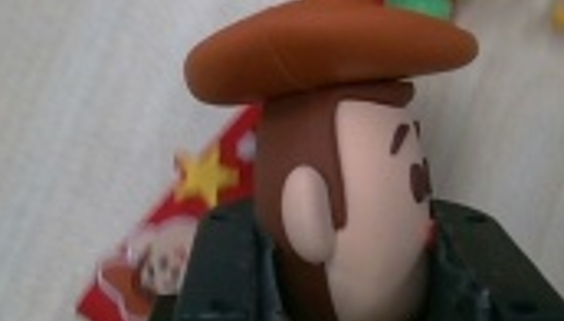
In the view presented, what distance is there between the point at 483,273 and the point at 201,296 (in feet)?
0.103

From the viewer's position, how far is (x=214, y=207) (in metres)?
0.098

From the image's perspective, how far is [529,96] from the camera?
0.398 ft

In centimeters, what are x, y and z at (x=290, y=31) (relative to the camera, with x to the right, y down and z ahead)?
(0.1, -1.4, 8.1)

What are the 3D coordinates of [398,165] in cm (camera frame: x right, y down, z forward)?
(1.4, 0.1, 8.7)

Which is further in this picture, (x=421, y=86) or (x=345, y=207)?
(x=421, y=86)

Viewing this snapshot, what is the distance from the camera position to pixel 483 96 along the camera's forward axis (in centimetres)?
12.2

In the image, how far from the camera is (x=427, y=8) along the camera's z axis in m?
0.124

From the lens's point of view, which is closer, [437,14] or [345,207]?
[345,207]

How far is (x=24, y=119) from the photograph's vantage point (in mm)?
125

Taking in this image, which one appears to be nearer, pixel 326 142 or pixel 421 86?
pixel 326 142

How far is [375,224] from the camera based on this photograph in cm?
8.6

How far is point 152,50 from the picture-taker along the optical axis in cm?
12.7

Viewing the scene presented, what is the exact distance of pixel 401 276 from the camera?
0.287 ft

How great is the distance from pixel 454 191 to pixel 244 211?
0.133 ft

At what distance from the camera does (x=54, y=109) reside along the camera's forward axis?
12.5cm

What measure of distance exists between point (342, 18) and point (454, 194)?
1.96 inches

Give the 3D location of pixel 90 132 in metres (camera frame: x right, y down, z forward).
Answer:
(-0.033, -0.005, 0.124)

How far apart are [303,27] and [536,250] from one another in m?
0.061

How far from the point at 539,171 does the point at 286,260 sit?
52mm
